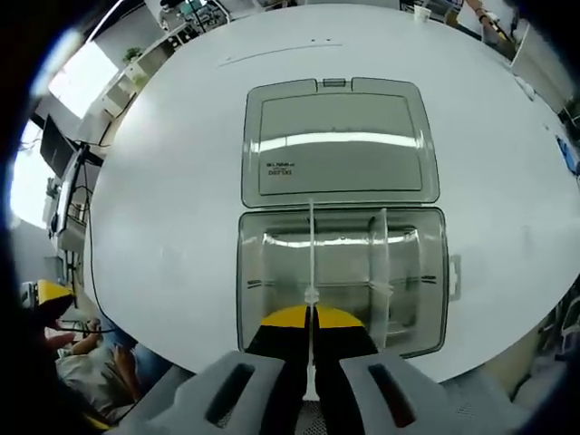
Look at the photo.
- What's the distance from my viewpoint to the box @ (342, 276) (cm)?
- ~16.6 cm.
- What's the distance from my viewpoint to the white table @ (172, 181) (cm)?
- ~22.8 cm.
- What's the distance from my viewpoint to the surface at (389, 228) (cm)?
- ~16.9 cm.
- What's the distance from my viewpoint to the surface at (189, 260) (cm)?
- ~19.3 cm.
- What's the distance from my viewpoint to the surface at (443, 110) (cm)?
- ~19.6 cm.
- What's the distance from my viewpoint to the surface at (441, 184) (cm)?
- ~17.3 cm.
